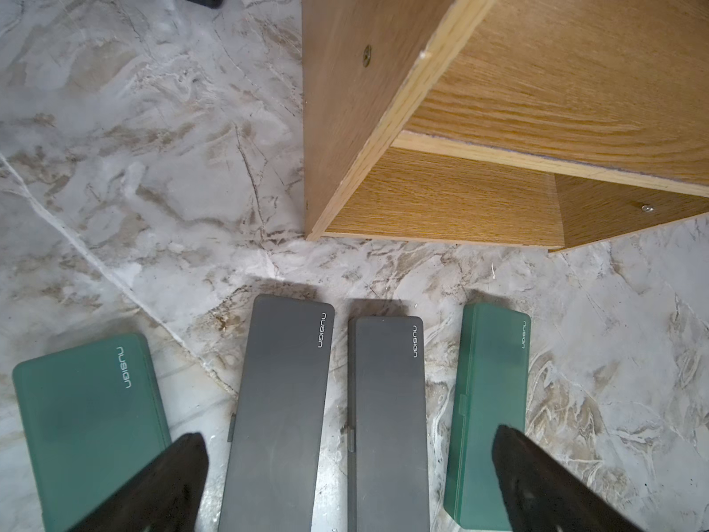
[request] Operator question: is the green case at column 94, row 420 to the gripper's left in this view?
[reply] yes
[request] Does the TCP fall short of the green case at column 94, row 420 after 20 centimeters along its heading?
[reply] no
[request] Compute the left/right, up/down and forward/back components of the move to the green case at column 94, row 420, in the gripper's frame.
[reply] left 17.0 centimeters; down 8.0 centimeters; forward 7.4 centimeters
